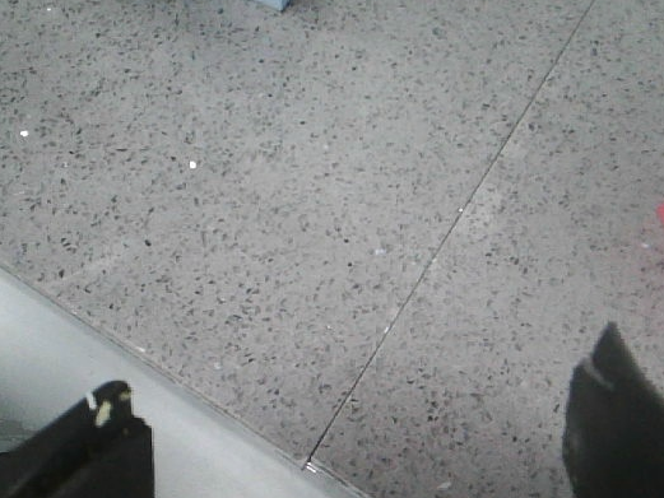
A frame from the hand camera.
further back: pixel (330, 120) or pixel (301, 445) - pixel (330, 120)
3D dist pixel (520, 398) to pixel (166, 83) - 8.0 in
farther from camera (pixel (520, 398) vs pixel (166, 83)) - pixel (166, 83)
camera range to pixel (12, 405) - 9.2 in
